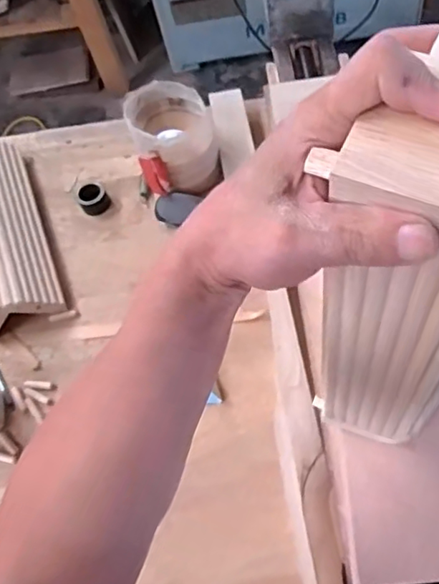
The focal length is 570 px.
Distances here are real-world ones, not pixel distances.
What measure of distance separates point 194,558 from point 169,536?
40 millimetres

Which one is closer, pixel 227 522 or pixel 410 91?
pixel 410 91

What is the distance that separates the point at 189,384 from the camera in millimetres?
312

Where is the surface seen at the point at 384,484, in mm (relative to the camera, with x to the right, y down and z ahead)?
(156, 181, 513)

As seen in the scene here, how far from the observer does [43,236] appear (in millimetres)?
925

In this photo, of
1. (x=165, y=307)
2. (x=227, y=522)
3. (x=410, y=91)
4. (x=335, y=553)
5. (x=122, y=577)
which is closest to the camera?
(x=410, y=91)

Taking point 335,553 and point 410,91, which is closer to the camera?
point 410,91

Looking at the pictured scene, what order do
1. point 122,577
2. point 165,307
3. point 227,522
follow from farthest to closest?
point 227,522 → point 122,577 → point 165,307

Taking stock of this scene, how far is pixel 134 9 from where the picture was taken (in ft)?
7.91

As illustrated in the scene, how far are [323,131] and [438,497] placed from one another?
397 mm

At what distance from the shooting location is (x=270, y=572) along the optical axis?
666 mm

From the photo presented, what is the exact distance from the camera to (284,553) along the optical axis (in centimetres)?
67.1

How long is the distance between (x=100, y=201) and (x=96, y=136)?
17.3 centimetres

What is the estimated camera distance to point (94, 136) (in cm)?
104.9

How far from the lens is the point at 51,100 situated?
7.217 feet

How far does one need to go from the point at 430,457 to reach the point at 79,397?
1.141 feet

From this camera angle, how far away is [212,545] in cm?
69.1

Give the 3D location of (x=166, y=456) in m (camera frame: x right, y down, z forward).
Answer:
(-0.027, 0.093, 0.323)

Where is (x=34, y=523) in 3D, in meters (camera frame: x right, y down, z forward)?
(-0.095, 0.124, 0.315)

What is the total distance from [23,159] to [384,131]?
0.88 m

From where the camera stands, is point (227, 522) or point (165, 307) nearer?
point (165, 307)

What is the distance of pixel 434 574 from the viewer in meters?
0.47

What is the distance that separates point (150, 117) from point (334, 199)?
73.3 cm
